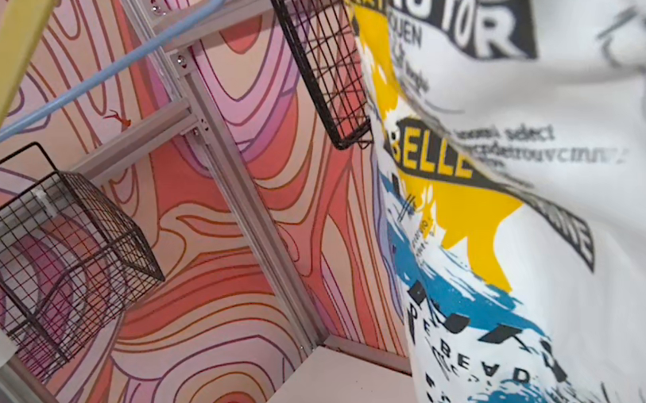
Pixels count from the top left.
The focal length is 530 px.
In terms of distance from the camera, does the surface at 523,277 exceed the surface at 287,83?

No.

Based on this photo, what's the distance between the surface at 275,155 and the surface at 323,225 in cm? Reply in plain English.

Approximately 10.5 cm.

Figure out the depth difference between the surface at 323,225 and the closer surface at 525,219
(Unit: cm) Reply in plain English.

Something like 60.0 cm.

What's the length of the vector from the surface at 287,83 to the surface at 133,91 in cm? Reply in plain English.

The distance is about 20.3 cm.

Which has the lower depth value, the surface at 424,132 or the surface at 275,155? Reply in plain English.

The surface at 424,132 is in front.

